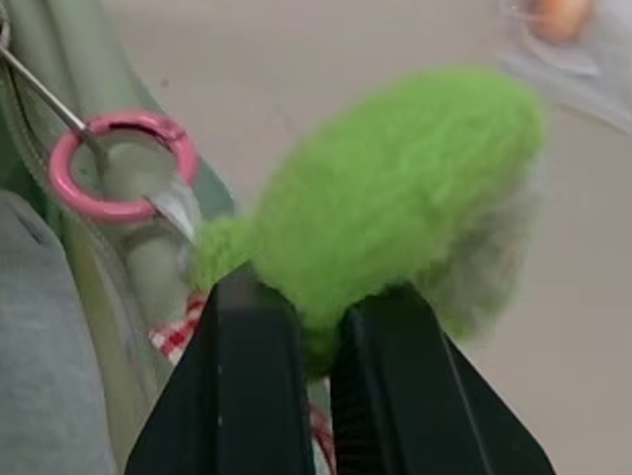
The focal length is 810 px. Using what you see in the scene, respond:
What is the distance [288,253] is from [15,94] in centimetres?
8.7

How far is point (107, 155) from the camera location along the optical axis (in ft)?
0.423

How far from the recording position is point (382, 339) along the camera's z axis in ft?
0.252

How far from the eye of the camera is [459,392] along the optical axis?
0.240 ft

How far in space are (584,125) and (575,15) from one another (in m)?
0.104

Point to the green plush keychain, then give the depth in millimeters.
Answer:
(398,192), 84 millimeters

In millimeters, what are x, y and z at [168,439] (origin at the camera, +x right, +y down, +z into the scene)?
(-13, 17, 70)

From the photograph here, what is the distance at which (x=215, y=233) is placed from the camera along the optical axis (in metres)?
0.101

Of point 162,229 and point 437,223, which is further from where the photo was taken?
point 162,229

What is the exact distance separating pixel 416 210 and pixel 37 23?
0.315ft

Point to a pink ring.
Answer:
(123, 153)

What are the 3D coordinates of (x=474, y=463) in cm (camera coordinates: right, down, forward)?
(1.3, 1.8, 6.8)

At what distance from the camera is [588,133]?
21.34 inches

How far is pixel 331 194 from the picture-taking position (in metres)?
0.085

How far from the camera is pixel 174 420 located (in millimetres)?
71

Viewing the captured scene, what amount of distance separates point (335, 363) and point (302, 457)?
0.020m

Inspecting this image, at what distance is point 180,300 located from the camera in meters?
0.114
